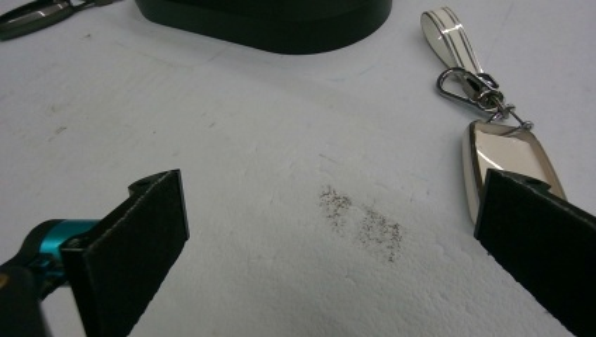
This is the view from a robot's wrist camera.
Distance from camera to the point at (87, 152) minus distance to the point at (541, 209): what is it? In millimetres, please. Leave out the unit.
150
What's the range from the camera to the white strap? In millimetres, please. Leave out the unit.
216
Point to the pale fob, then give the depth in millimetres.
(508, 155), 165 millimeters
